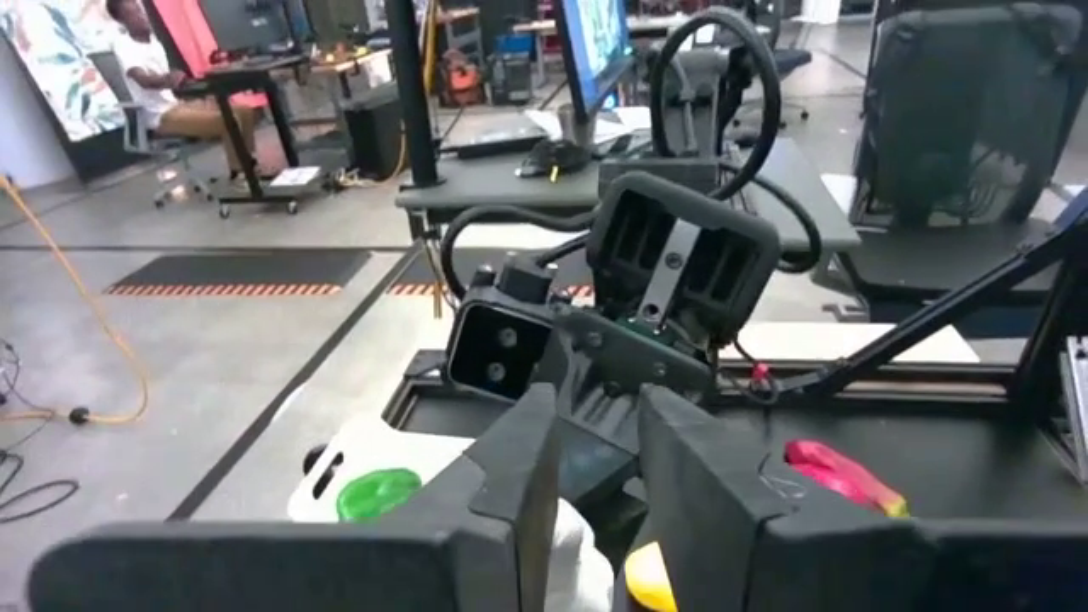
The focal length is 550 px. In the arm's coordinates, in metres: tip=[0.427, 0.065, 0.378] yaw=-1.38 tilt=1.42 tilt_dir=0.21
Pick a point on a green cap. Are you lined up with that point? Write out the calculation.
Green cap: at (383, 487)
Where the gripper would land if lowered vertically: (608, 579)
Offset right in the picture ~ -0.191 m
Offset up in the picture ~ 0.276 m
Picture right, in the arm's axes = (cos(yaw), sin(yaw)) = (cos(-1.38), sin(-1.38)) = (0.190, -0.982)
Picture up, in the arm's axes = (-sin(yaw), cos(yaw)) = (0.982, 0.190)
Move = offset right * picture right + offset up * picture up = -0.191 * (0.190, -0.982) + 0.276 * (0.982, 0.190) = (0.235, 0.240) m
Goal = tip + move = (0.427, 0.065) + (0.235, 0.240) = (0.662, 0.305) m
Length of the move = sqrt(0.235**2 + 0.240**2) = 0.336 m
Lined up (within 0.02 m)? 0.336 >= 0.02, so no
